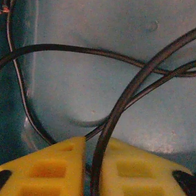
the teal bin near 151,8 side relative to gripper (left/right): Right
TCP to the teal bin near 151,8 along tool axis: 4.2cm
